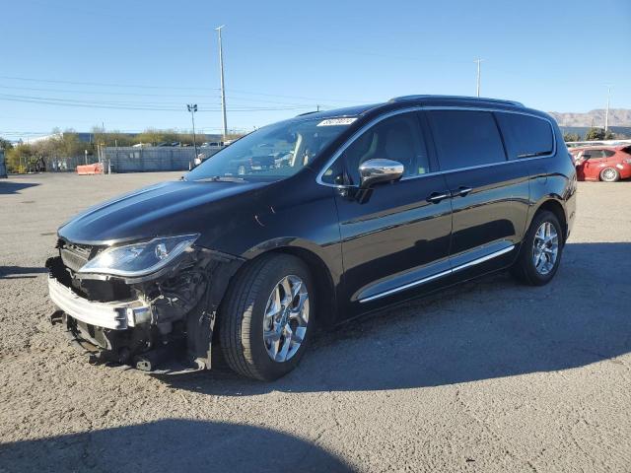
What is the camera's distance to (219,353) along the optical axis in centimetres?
352

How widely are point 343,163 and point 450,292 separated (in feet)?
7.60

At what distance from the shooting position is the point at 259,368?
321 centimetres

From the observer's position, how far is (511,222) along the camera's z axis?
5070 millimetres

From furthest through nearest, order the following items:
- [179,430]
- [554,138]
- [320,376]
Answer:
[554,138] > [320,376] > [179,430]

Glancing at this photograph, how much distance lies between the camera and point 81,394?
10.6 feet

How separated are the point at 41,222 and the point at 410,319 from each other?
1022cm

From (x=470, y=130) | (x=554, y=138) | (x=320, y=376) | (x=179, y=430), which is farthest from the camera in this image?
(x=554, y=138)

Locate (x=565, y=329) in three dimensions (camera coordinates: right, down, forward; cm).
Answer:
(209, 78, 430)

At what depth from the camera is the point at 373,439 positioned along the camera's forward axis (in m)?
2.71

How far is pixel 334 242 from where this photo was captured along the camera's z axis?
3.55m

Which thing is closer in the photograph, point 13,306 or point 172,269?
point 172,269

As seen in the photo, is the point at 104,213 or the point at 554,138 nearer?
the point at 104,213

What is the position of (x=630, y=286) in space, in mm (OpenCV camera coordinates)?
(3439, 544, 5602)

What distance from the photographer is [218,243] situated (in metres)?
3.05

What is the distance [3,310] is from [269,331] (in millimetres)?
3098

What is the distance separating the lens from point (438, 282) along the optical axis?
436 cm

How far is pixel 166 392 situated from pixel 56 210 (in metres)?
13.1

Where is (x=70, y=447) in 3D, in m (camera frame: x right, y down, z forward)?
(-1.27, 1.09, 2.65)

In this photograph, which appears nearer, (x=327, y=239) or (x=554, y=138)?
(x=327, y=239)

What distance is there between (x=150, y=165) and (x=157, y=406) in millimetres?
72320

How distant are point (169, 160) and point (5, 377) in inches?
2894

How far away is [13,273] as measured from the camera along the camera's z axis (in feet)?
21.0
